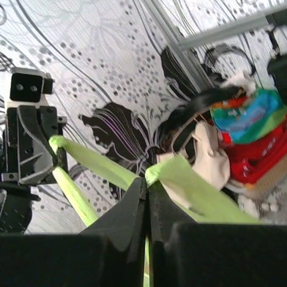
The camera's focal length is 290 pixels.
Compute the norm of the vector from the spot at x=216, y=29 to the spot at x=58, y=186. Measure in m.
About 0.654 m

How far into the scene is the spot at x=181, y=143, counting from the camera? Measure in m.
About 0.899 m

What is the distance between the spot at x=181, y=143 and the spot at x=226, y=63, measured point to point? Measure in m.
About 0.291 m

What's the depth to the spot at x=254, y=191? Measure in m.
About 0.744 m

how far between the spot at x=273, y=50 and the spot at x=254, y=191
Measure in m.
About 0.357 m

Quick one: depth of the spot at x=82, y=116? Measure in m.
About 0.870 m

